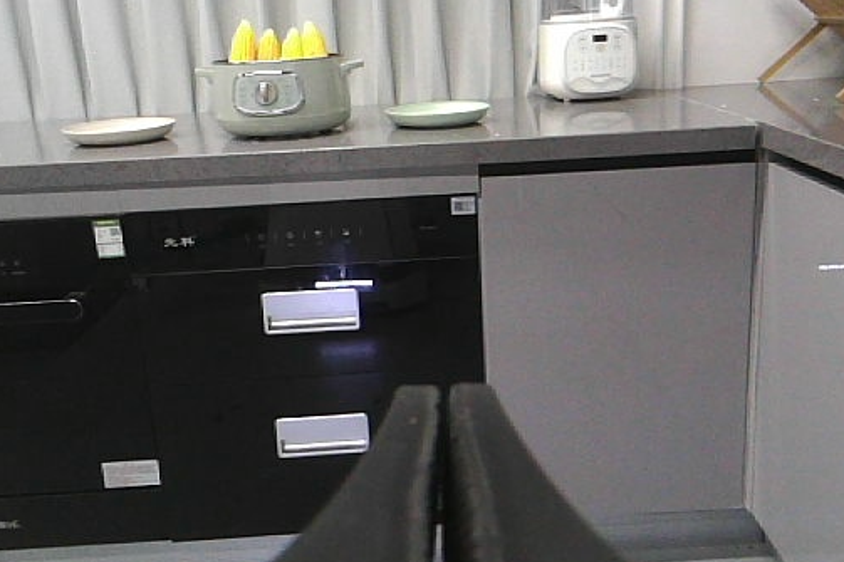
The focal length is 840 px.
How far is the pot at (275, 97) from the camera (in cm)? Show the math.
Actual size ≈ 23.5 cm
Opposite edges: (212, 101), (347, 93)
Apparent size = sqrt((347 - 212)^2 + (101 - 93)^2) = 135 px
Depth = focal length * actual size / apparent size = 840 * 23.5 / 135 = 146.2 cm
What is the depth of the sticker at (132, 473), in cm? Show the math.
Actual size ≈ 9.9 cm
Opposite edges: (103, 473), (160, 473)
Apparent size = 160 - 103 = 57 px
Depth = focal length * actual size / apparent size = 840 * 9.9 / 57 = 145.9 cm
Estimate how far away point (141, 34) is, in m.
1.889
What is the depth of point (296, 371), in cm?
145.0
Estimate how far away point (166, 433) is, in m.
1.473
